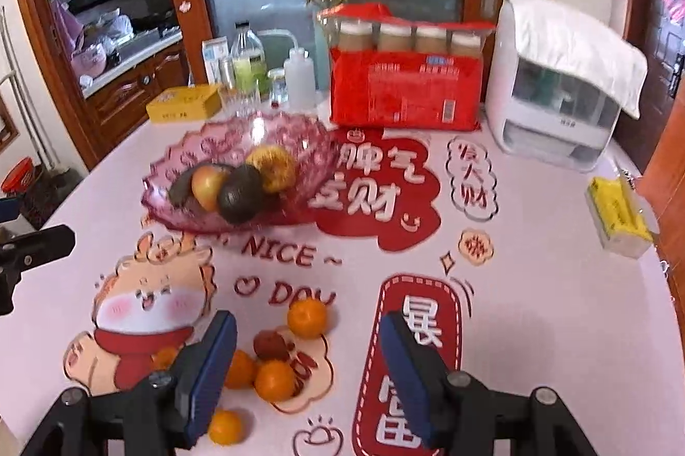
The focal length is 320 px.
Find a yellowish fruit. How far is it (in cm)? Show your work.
Pixel: (274, 166)
Edge pixels: (259, 145), (290, 189)
Span in the image = √((290 − 259)² + (189 − 145)²) = 54 px
Physical span ≈ 7.5 cm
Depth = focal length × physical span / span in the image = 320 × 7.5 / 54 = 44.4 cm
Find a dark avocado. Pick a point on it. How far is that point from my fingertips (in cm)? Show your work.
Where the fingertips would meet: at (310, 321), depth ≈ 12.9 cm
Dark avocado: at (238, 199), depth ≈ 36.6 cm
Ahead = object depth − fingertip depth = 36.6 − 12.9 = 23.7 cm
Right of the fingertips ≈ -8.3 cm
Down from the fingertips ≈ -7.7 cm
Straight-line distance = √(ahead² + right² + down²) = √(23.7² + (-8.3)² + (-7.7)²) = 26.3 cm
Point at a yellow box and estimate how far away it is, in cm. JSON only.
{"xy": [183, 104], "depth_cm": 63.5}
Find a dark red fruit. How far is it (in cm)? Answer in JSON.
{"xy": [266, 344], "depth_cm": 28.2}
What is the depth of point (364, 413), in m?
0.25
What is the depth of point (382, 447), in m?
0.23
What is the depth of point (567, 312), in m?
0.28
